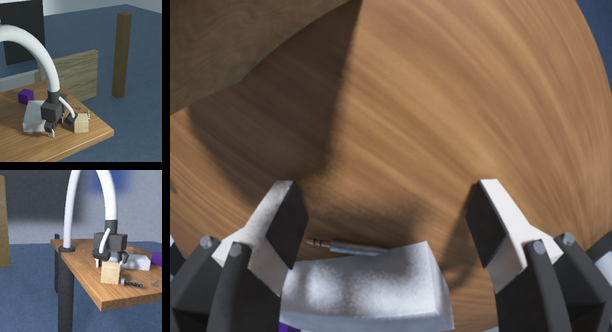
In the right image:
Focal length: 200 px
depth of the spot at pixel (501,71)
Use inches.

Around 2.0 in.

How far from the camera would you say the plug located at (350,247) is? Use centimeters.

9.3 cm, roughly.

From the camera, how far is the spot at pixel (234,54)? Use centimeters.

About 3.0 cm.

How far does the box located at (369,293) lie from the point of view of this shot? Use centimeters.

The depth is 8.3 cm.

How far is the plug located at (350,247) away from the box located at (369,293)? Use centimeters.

My estimate is 2.6 cm.

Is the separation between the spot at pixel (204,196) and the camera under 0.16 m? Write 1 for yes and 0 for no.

1

